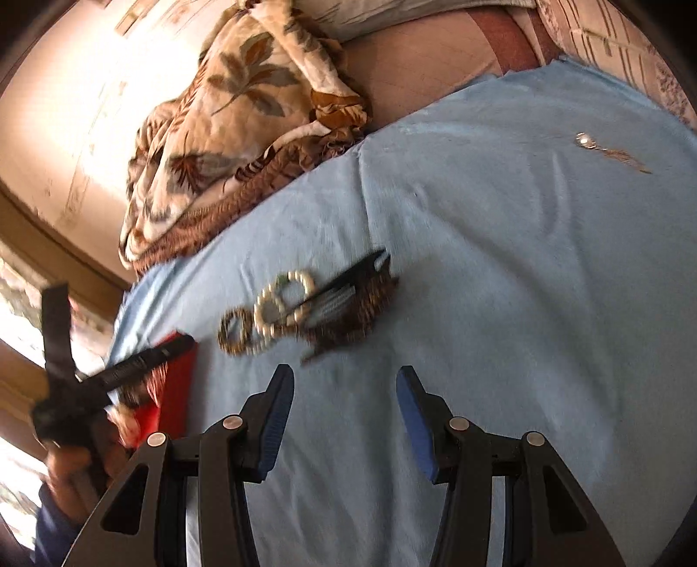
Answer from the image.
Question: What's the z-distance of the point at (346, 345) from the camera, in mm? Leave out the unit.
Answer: 191

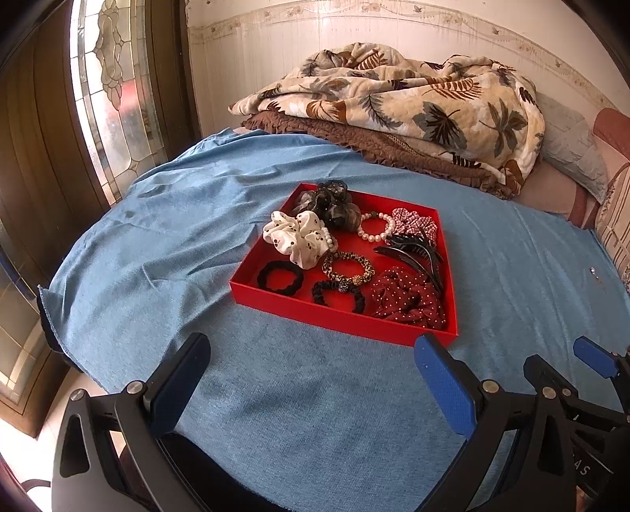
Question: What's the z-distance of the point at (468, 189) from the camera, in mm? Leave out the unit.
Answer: 497

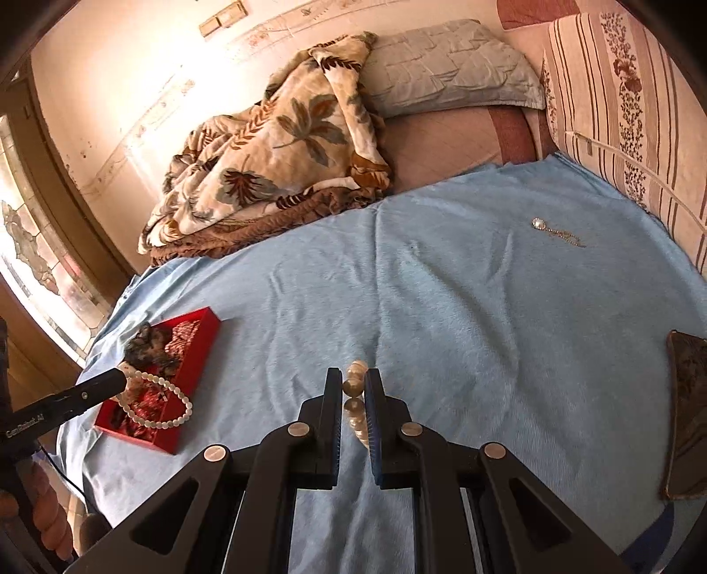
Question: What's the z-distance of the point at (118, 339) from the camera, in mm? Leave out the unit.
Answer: 493

